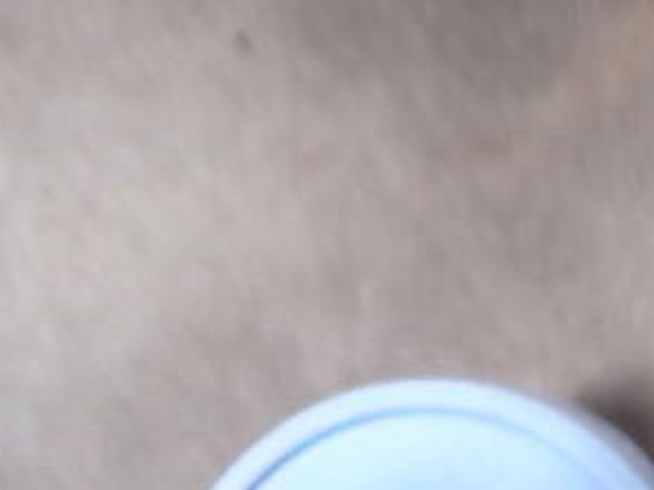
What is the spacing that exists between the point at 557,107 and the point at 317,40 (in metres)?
0.074

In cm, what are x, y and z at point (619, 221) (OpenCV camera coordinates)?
(7.8, -0.6, 26.0)

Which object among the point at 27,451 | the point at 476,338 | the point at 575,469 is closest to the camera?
the point at 575,469

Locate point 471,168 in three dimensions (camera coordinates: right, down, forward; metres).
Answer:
(0.040, -0.021, 0.275)

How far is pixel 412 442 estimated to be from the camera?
11.2 cm

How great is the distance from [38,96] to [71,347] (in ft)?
0.259

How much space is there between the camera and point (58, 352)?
29.4 centimetres

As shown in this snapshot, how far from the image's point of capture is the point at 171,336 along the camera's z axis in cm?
28.6

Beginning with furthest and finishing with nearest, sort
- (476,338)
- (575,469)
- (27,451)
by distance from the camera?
(27,451), (476,338), (575,469)

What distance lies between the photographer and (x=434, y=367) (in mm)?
264

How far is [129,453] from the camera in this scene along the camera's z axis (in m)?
0.280

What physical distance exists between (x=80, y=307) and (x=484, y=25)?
0.141 metres

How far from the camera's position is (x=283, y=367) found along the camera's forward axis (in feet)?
0.902

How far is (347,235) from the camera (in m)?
0.280

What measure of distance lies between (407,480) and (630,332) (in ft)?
0.521

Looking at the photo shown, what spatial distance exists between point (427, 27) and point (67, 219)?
119 mm

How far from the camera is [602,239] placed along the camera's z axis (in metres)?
0.261

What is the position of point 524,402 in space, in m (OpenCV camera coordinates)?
(0.023, 0.018, 0.112)

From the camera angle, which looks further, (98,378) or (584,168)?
(98,378)

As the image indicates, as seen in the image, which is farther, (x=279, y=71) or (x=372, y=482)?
(x=279, y=71)

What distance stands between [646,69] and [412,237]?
0.260 feet

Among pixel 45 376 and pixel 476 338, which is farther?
pixel 45 376

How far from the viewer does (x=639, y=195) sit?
261mm
